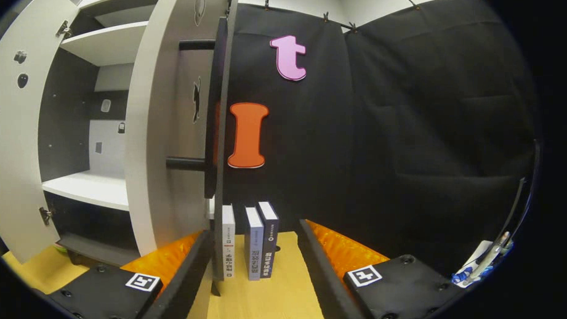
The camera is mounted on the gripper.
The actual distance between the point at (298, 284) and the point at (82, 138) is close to 100.9 centimetres.
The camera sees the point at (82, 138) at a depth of 42.3 centimetres.
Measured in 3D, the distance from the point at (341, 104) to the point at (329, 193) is 54.2 centimetres.
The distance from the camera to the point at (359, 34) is 93.0 centimetres.
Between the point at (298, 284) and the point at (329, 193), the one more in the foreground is the point at (298, 284).
